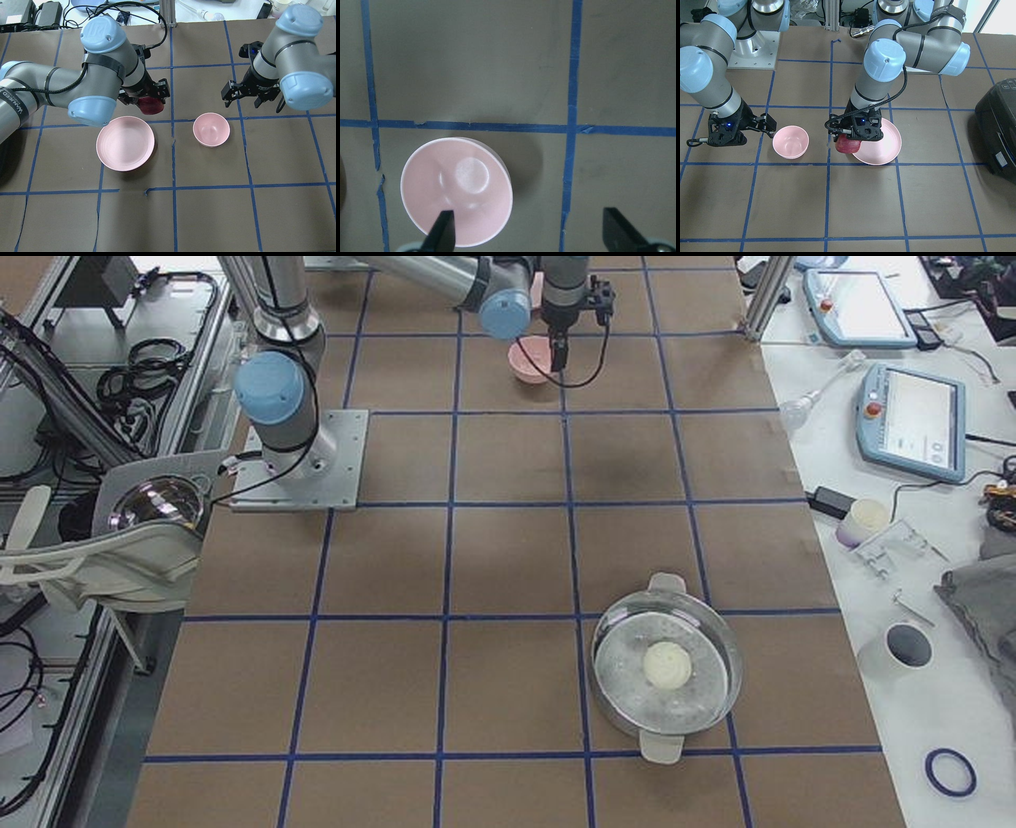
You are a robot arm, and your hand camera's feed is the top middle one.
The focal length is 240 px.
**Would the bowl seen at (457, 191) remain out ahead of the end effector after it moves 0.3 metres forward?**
No.

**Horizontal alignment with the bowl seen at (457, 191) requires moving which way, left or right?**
left

